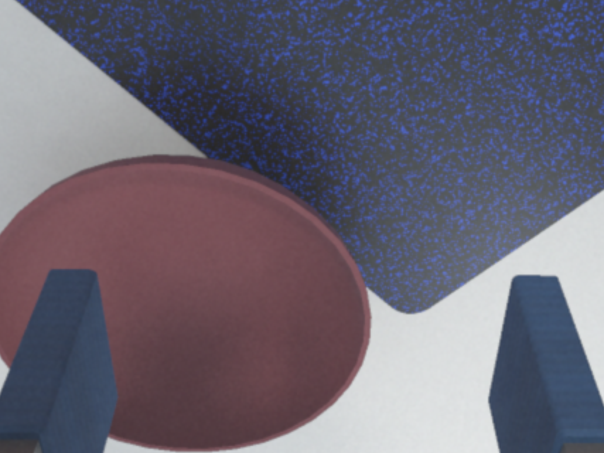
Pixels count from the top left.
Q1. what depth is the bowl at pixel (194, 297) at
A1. The camera is separated from the bowl at pixel (194, 297) by 43.0 centimeters.

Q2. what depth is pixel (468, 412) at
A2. The camera is separated from pixel (468, 412) by 48.6 centimeters.

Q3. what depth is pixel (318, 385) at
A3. The camera is separated from pixel (318, 385) by 42.2 centimeters.

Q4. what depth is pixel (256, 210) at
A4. The camera is separated from pixel (256, 210) by 39.5 centimeters.

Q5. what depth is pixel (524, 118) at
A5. The camera is separated from pixel (524, 118) by 36.8 centimeters.

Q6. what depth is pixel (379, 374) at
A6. The camera is separated from pixel (379, 374) by 46.9 centimeters.

